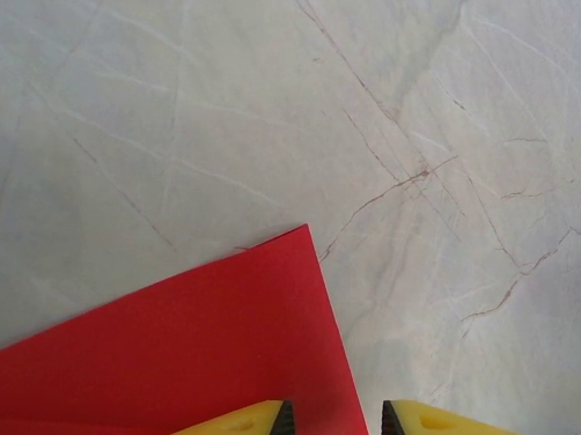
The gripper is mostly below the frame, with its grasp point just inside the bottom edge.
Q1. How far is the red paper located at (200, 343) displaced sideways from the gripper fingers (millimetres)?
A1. left by 24 millimeters

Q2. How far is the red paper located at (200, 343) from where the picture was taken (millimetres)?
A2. approximately 81 millimeters

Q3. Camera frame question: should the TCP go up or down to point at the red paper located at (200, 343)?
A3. up

